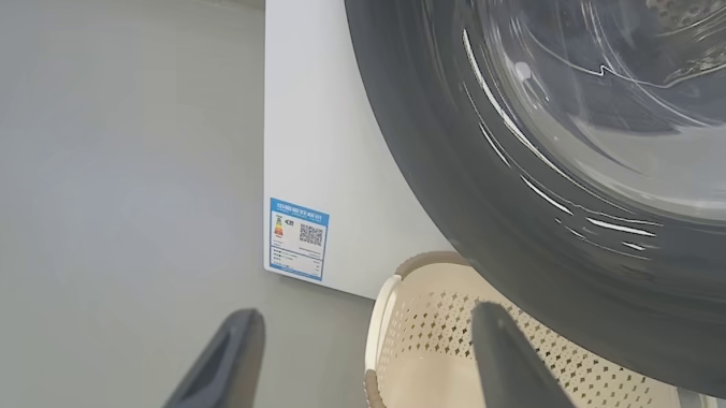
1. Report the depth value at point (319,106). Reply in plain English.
The camera's distance to point (319,106) comes out to 480 millimetres.
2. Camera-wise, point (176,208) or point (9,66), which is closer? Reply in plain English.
Between point (9,66) and point (176,208), the nearer to the camera turns out to be point (176,208).
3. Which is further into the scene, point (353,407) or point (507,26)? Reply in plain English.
Comparing point (507,26) and point (353,407), the more distant object is point (353,407).
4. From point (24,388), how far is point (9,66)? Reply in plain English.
In the real scene, point (24,388) and point (9,66) are separated by 650 millimetres, point to point.
